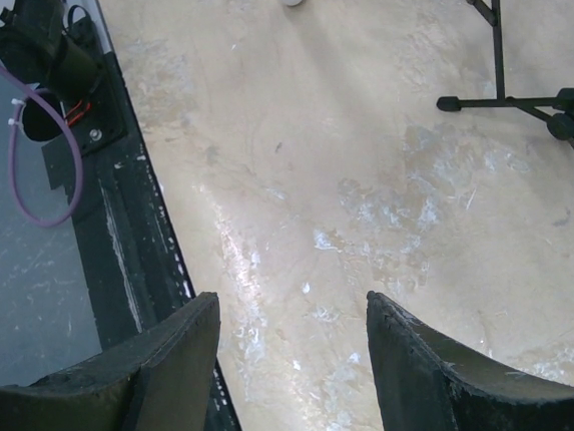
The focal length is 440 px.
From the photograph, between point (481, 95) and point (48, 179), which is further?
point (48, 179)

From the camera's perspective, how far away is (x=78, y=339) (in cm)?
46.3

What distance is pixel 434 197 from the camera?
397 mm

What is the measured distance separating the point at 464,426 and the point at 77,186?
51.1 cm

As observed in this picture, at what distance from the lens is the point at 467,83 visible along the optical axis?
41.7 centimetres

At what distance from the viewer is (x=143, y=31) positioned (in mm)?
565

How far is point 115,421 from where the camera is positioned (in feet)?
0.21

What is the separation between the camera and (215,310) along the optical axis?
143 millimetres

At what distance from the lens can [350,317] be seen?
39.2 centimetres

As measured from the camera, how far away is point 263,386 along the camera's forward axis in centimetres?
39.8

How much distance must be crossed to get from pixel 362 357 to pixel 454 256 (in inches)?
4.75

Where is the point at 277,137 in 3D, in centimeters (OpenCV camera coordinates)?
(-0.9, -8.2, 46.4)

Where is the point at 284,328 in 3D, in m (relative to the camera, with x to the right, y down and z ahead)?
(-0.002, 0.106, 0.407)

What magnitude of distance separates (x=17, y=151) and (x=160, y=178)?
219mm

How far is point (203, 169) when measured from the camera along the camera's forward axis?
481mm

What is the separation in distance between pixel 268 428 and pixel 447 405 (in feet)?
1.18

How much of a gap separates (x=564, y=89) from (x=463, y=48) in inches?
5.01

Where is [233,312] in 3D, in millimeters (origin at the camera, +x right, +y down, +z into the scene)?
(-52, 95, 427)

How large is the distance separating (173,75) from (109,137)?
0.350 ft

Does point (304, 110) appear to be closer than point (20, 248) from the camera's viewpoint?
Yes

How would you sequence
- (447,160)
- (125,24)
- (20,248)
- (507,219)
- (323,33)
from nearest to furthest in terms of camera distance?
(507,219)
(447,160)
(323,33)
(20,248)
(125,24)

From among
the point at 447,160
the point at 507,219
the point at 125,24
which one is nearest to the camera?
the point at 507,219

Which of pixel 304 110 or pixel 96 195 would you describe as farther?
pixel 96 195
